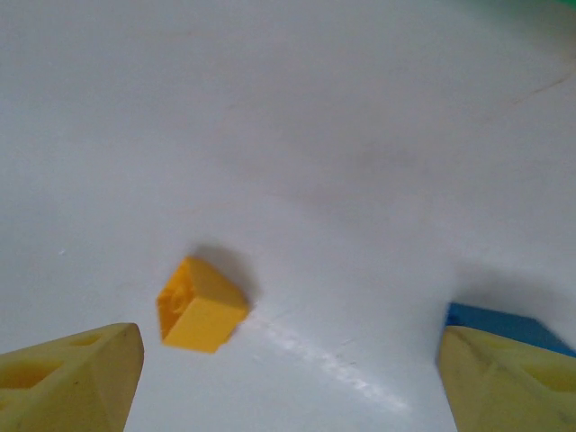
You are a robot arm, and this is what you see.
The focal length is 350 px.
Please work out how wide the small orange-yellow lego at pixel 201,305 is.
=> approximately 4.3 centimeters
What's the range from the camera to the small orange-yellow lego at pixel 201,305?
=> approximately 15.9 centimeters
